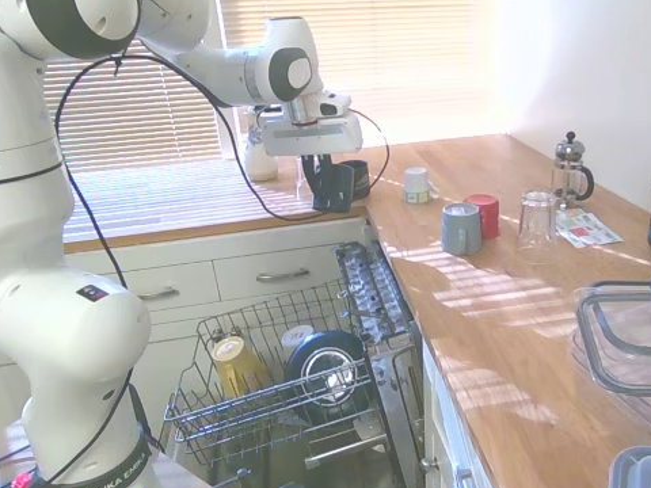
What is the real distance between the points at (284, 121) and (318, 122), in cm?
6.9
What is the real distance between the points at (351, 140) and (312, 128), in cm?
8.0
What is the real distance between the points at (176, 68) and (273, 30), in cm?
17.3
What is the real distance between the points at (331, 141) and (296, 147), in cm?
7.6
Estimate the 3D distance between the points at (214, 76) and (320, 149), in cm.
23.7
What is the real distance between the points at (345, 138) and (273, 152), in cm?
15.7
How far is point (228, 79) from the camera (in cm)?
86.5
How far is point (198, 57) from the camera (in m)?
0.832
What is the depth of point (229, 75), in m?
0.863
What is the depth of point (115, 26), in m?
0.495
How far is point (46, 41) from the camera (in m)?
0.488
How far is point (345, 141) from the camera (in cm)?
99.8
